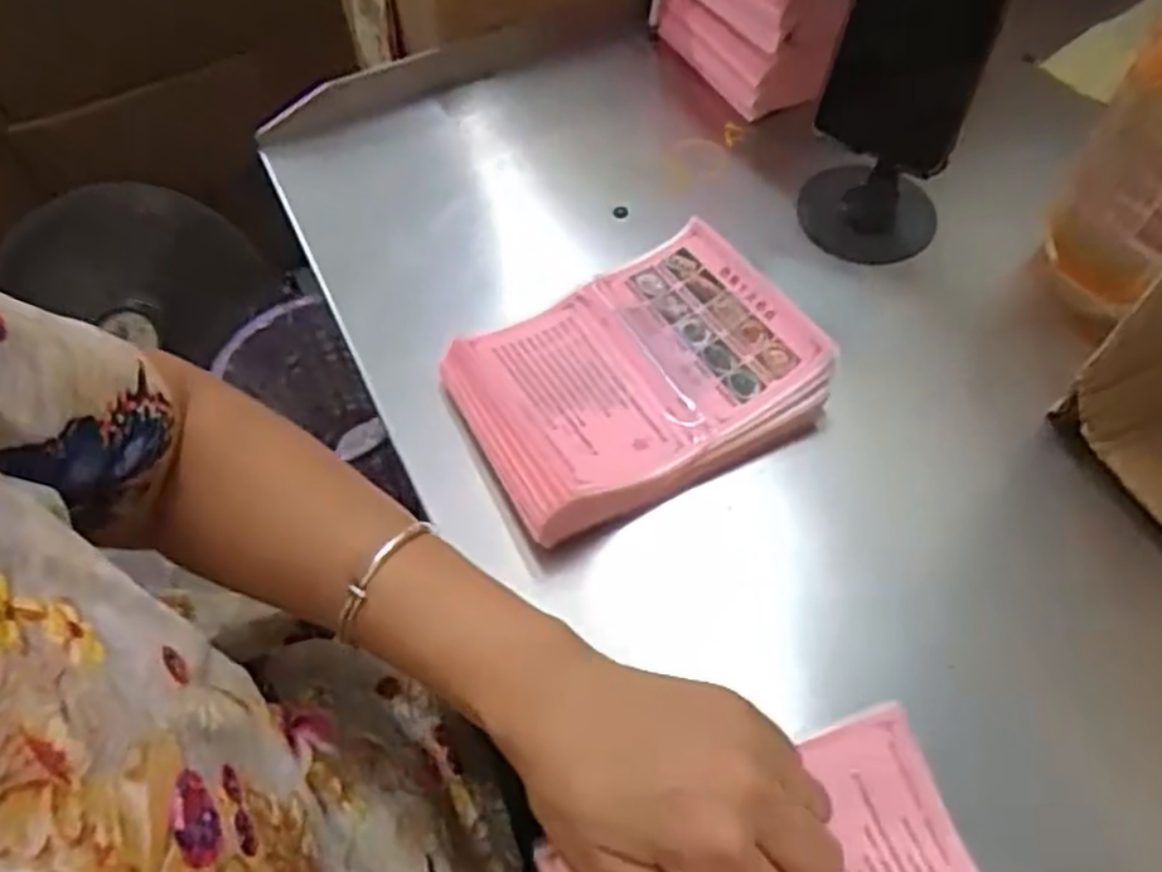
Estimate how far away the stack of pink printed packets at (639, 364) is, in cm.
46.8
